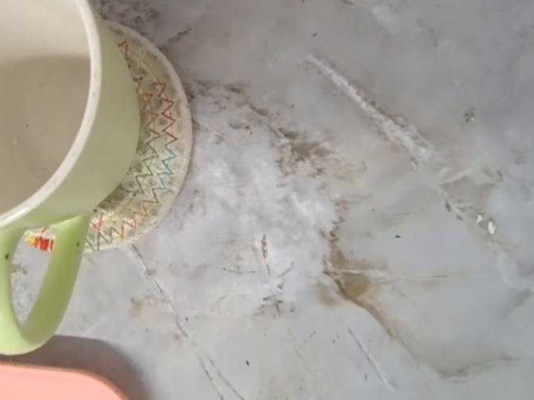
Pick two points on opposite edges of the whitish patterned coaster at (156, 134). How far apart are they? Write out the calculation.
Real span ≈ 8.3 cm
Edge pixels: (134, 239), (154, 47)
Apparent span = √((154 − 134)² + (239 − 47)²) = 193 px
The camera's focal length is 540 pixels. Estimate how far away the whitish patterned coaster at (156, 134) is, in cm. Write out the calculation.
Depth = focal length × real span ÷ apparent span = 540 × 8.3 ÷ 193 = 23.2 cm
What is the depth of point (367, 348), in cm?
23.7
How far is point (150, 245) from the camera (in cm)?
25.1
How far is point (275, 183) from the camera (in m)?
0.247
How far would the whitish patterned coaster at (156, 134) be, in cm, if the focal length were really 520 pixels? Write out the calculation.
Depth = focal length × real span ÷ apparent span = 520 × 8.3 ÷ 193 = 22.4 cm
